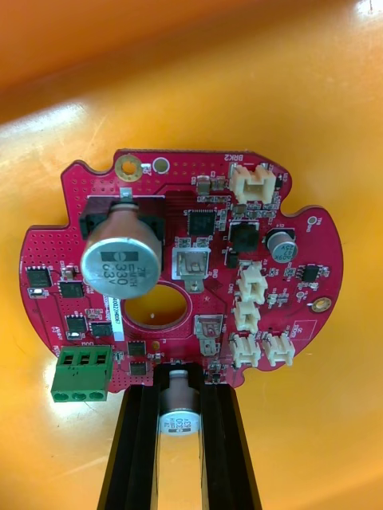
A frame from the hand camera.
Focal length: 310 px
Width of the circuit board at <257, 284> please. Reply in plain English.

The true width of the circuit board at <257, 284> is 9.2cm.

